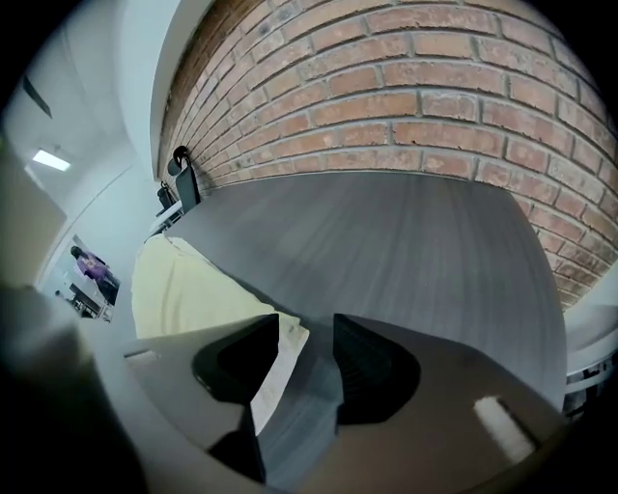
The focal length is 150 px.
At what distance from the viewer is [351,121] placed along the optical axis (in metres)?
0.261

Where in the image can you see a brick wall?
[435, 87]

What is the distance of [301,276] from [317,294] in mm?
31

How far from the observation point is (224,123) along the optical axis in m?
0.439

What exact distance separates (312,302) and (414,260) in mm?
119

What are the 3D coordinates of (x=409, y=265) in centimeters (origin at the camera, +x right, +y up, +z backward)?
(10.8, -2.4, -13.4)

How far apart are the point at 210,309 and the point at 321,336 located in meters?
0.133

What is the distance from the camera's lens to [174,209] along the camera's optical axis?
1.158 meters

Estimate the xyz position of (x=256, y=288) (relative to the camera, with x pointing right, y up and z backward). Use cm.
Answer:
(-6.4, -5.8, -17.5)

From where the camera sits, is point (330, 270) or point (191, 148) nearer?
point (330, 270)

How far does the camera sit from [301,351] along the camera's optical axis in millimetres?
108

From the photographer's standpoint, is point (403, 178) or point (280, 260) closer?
point (280, 260)

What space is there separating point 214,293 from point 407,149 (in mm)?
424

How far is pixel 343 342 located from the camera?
8.4 centimetres

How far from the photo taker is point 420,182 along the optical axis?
228mm

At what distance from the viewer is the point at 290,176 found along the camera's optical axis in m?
0.464

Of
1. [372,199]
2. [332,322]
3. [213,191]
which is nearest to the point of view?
[332,322]

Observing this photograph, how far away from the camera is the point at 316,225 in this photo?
0.230 meters
